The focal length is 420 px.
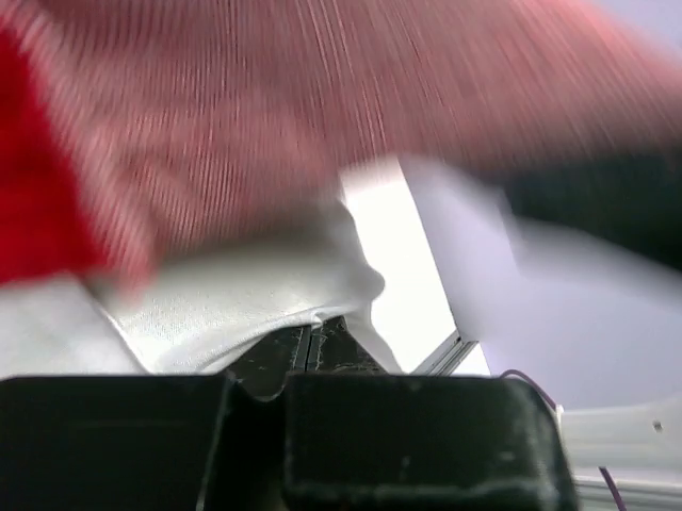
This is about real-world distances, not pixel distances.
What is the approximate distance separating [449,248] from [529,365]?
0.872ft

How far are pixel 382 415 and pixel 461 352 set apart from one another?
820mm

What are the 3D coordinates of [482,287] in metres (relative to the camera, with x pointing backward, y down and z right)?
(-0.796, 0.054, 0.285)

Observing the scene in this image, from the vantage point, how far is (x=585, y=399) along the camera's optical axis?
2.421 ft

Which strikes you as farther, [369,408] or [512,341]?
[512,341]

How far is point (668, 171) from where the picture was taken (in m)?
0.10

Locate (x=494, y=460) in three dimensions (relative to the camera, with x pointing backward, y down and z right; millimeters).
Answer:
(-30, 15, 12)

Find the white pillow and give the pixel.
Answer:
[203,314]

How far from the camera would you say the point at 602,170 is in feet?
0.32

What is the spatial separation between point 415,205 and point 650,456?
1.747ft

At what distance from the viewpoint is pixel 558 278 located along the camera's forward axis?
0.72 meters

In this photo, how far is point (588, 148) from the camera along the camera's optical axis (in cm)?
9.4

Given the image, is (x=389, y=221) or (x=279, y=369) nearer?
(x=279, y=369)

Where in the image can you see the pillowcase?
(266,117)

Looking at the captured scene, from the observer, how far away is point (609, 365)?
27.59 inches

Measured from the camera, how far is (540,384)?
779mm

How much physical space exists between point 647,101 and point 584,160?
0.052 feet

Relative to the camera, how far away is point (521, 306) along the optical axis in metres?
0.76

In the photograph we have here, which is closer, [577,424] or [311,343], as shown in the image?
[311,343]
